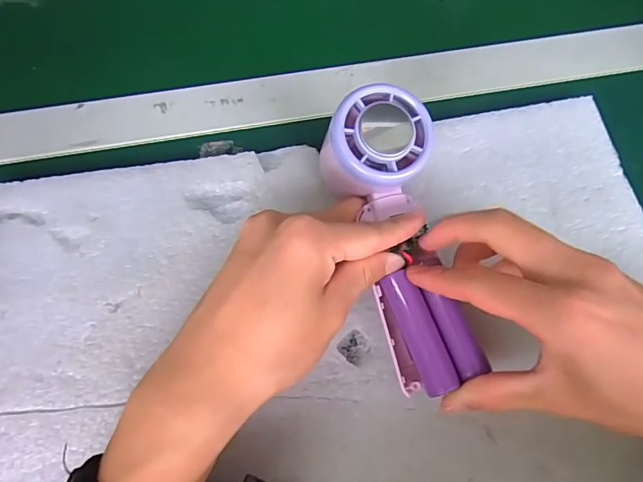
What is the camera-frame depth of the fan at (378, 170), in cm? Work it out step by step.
Opposite edges: (362, 86), (437, 397)
Physical size across the line of sight ≈ 17.5 cm
Size in the image = √((437 − 362)² + (397 − 86)²) = 320 px
Focal length ≈ 450 px
Distance = focal length × physical size / size in the image = 450 × 17.5 / 320 = 24.6 cm
